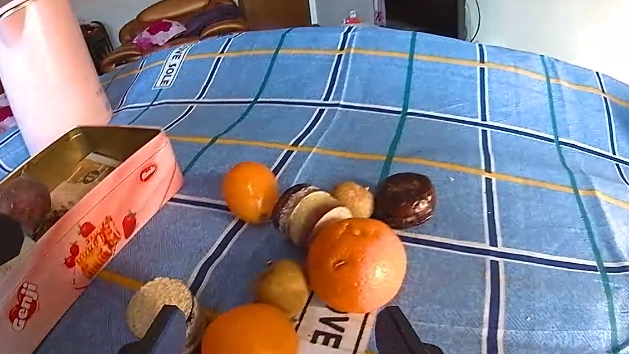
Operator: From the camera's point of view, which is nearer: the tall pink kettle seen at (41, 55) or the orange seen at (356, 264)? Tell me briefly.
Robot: The orange sits closer.
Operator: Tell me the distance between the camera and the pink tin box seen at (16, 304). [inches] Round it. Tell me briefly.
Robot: Its depth is about 6 inches.
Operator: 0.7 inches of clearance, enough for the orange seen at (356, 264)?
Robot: No
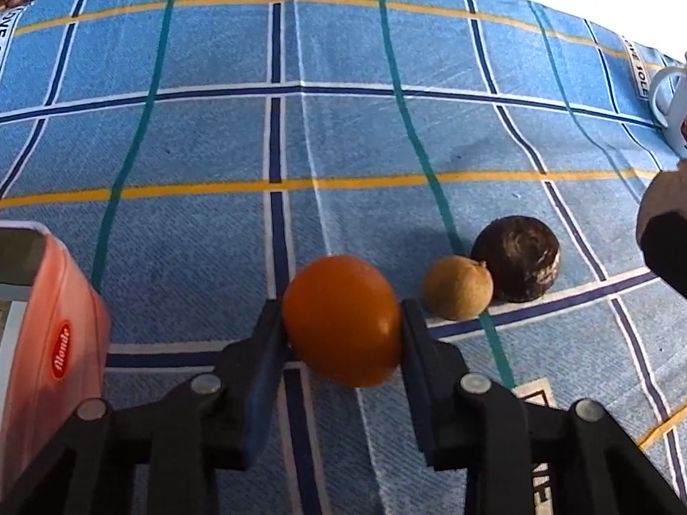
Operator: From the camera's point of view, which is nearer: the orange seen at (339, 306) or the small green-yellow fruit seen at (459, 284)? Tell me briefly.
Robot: The orange sits closer.
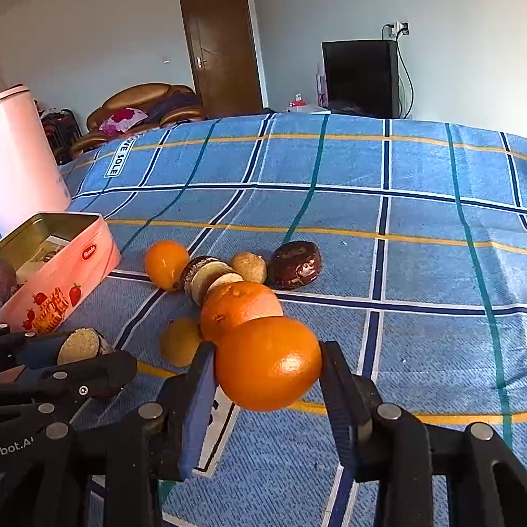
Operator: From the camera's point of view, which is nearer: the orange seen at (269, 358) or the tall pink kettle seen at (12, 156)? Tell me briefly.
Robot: The orange sits closer.
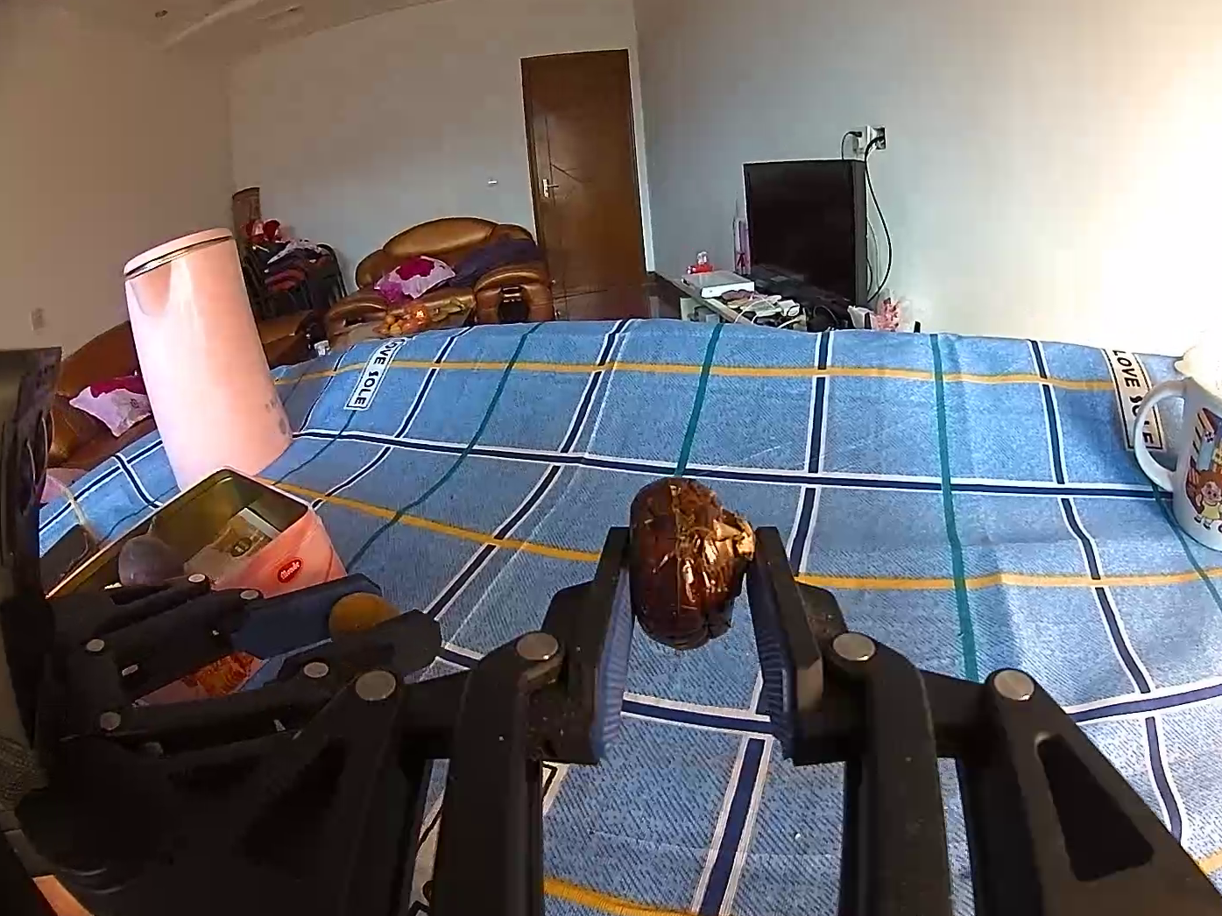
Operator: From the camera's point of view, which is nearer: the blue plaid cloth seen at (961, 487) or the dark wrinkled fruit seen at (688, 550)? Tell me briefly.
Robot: The dark wrinkled fruit sits closer.
